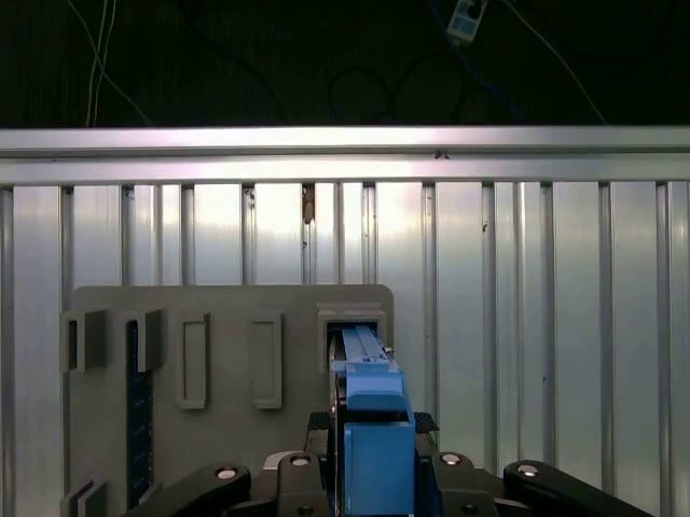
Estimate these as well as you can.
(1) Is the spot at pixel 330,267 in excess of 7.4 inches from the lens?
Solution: yes
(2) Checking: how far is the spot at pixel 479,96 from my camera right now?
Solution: 111.8 centimetres, roughly.
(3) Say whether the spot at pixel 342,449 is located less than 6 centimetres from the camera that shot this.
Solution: no
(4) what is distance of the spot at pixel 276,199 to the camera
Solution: Looks like 28.4 centimetres.
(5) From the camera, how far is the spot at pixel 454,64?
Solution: Roughly 111.6 centimetres.
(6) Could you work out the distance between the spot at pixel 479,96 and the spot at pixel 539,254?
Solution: Best guess: 96.4 centimetres.
